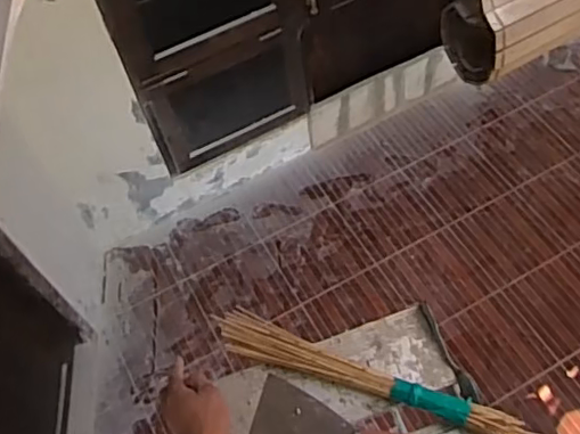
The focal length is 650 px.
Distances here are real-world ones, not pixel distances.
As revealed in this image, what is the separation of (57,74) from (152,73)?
1.332 ft

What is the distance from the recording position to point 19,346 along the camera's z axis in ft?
8.46

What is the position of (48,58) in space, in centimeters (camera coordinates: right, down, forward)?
(-89.5, -58.7, 245.7)

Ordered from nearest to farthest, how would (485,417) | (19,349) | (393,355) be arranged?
(485,417) < (393,355) < (19,349)

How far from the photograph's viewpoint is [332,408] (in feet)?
2.45

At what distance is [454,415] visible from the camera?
69.4 centimetres

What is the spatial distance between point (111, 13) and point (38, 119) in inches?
21.55

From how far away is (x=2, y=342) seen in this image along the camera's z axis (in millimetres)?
2467

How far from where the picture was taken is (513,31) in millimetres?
793

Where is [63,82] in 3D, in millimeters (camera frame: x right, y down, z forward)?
(-892, -528, 2603)

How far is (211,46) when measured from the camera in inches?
109.93

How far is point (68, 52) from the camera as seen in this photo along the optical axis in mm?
2500

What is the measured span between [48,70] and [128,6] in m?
0.39

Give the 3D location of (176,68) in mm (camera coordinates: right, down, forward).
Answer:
(-492, -641, 2844)

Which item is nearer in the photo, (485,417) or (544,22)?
(485,417)

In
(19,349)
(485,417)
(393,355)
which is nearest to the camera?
(485,417)

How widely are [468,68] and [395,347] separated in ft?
1.30

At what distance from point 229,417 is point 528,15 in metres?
0.60

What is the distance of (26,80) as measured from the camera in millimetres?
2501

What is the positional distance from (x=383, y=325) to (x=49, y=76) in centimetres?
212.9

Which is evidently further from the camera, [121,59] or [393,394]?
[121,59]

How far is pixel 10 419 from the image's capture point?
2518 millimetres
